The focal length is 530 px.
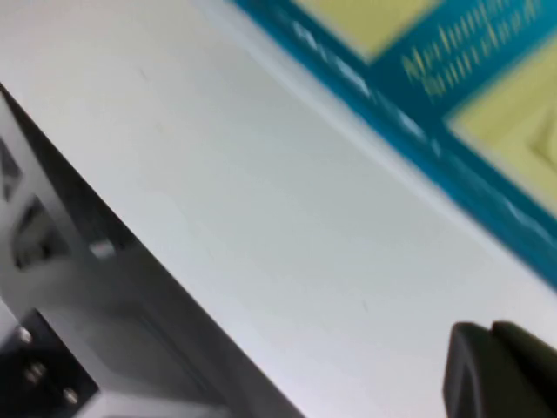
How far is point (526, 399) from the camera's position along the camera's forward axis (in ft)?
0.28

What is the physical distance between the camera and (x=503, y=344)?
0.337ft

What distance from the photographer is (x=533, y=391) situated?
0.286 feet

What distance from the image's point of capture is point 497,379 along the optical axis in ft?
0.29

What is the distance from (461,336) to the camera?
11.1 centimetres

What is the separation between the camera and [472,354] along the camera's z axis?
0.332 feet
